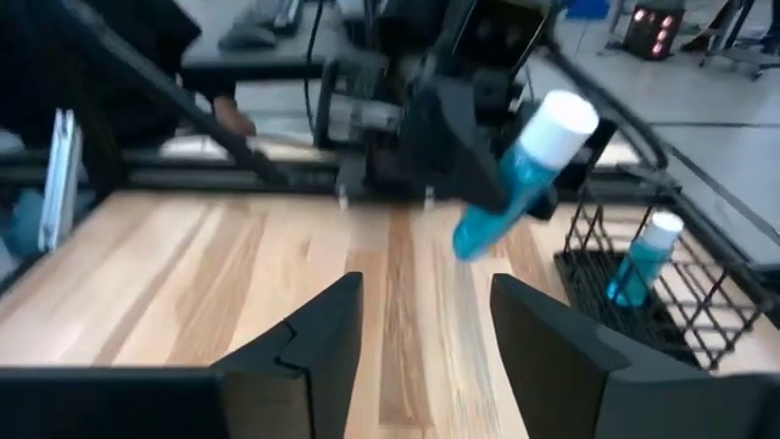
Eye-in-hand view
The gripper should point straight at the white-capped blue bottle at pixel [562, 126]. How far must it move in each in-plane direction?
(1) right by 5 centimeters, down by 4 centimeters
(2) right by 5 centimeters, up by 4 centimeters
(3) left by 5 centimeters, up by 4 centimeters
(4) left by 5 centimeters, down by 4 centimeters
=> (2)
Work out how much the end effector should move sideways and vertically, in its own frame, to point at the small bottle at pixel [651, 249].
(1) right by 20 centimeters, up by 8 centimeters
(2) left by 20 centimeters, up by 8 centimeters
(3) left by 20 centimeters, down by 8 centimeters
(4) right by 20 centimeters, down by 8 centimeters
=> (4)
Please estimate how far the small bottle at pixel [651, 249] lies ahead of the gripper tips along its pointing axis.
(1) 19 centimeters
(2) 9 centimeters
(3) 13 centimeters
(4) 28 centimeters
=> (1)
